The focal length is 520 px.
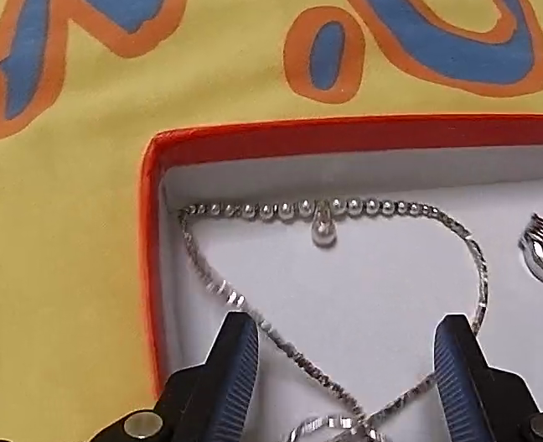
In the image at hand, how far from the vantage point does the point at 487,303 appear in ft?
0.528

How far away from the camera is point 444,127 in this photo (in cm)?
14.7

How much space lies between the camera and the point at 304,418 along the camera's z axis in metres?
0.140

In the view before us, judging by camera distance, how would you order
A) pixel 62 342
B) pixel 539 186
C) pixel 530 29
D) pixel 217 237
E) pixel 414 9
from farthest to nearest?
1. pixel 530 29
2. pixel 414 9
3. pixel 539 186
4. pixel 217 237
5. pixel 62 342

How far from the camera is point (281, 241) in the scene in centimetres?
16.3

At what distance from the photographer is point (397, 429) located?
0.463 feet

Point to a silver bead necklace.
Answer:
(324,234)

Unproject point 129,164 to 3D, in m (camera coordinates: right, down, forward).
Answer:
(-0.047, -0.018, 0.166)

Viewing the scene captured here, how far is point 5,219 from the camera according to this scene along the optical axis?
0.500ft

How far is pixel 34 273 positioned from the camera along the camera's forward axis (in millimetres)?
146

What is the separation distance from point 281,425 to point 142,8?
0.531 ft

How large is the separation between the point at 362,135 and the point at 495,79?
0.104 metres

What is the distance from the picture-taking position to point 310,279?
0.158 metres

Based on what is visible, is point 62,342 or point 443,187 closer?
point 62,342

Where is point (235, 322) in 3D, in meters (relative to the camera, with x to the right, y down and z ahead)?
(-0.009, 0.024, 0.120)

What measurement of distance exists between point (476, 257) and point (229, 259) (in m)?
0.084

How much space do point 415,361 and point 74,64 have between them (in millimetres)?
159

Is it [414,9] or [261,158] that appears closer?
[261,158]
